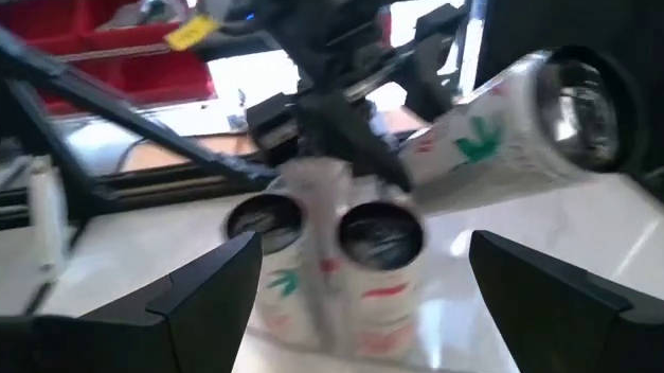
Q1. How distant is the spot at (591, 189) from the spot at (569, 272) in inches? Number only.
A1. 18.0

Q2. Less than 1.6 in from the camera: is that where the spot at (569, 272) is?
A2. no

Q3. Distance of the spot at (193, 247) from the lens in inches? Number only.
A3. 17.0

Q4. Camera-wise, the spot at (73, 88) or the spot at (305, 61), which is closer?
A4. spot at (305, 61)

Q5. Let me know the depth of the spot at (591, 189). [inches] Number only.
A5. 17.1

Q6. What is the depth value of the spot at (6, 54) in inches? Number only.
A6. 13.7

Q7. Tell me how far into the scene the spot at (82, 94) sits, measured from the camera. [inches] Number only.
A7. 15.0

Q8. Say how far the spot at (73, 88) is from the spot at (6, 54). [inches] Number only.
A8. 2.3

